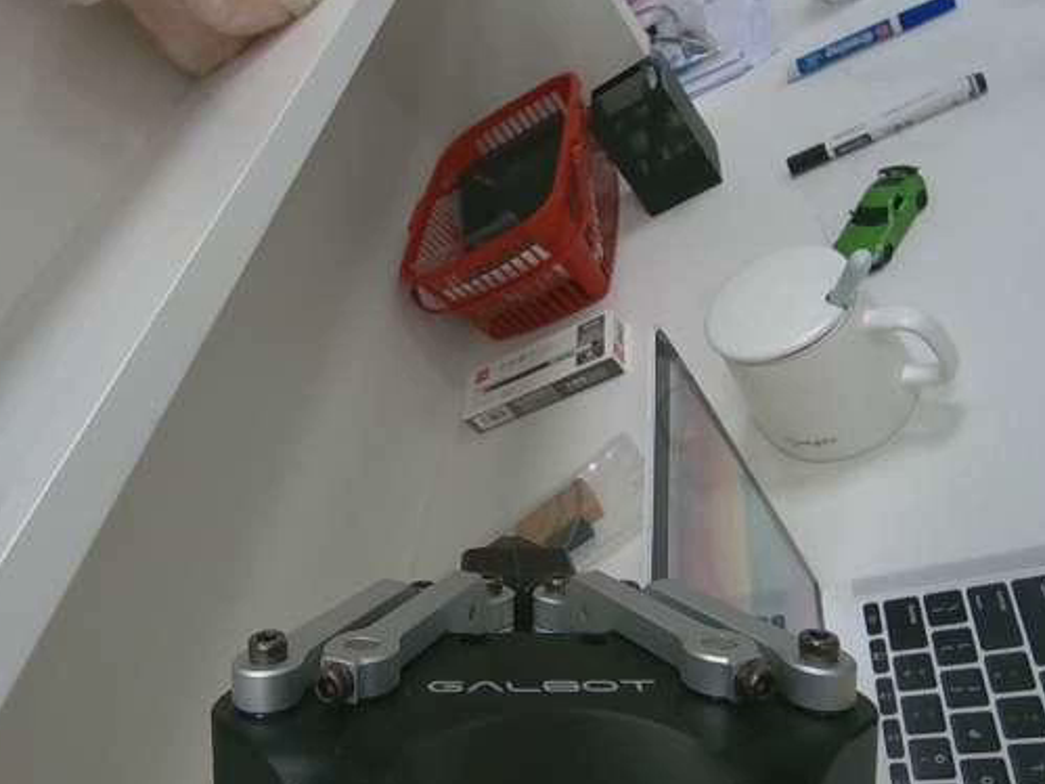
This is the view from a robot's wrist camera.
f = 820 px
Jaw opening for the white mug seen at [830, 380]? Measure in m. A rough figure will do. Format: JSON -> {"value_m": 0.12}
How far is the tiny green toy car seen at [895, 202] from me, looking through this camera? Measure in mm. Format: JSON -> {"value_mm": 551}
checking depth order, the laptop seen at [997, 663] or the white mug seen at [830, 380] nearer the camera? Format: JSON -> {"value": "laptop"}
